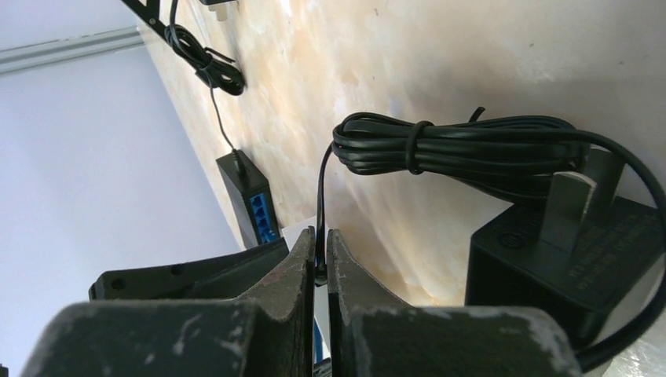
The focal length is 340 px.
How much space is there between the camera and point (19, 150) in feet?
2.067

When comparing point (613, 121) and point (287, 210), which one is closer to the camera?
point (613, 121)

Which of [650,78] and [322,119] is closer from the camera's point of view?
[650,78]

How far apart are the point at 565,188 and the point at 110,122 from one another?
819mm

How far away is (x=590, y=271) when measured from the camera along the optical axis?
0.208 feet

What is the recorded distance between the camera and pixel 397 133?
0.320 feet

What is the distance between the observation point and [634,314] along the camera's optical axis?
0.068m

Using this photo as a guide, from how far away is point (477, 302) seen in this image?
82 mm

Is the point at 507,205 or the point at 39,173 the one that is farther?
the point at 39,173

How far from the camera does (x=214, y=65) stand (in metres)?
0.235

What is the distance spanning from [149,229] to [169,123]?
23.3cm

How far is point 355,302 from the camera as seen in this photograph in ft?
0.239

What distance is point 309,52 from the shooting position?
0.523 ft

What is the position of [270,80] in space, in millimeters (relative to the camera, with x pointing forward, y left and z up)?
(213, 40, 69)

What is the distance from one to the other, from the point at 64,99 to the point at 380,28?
2.579 feet

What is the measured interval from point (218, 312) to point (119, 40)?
84.7 cm

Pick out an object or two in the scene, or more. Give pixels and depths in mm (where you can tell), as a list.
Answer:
- thin black lead (322, 181)
- black power adapter (565, 259): 67 mm

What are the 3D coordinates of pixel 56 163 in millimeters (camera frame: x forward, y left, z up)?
(654, 539, 53)
